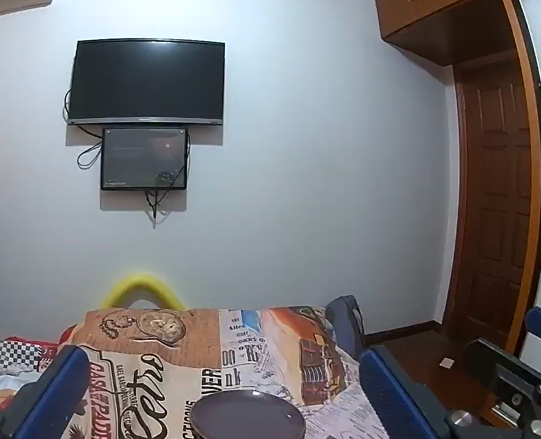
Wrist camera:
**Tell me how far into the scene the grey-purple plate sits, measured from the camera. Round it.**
0.5 metres

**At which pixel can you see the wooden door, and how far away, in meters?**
(x=494, y=210), 1.8 metres

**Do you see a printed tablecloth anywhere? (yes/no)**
yes

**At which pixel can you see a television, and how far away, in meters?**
(x=147, y=83), 1.3 metres

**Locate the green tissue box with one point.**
I'd need a view that shows the green tissue box, and this one doesn't.

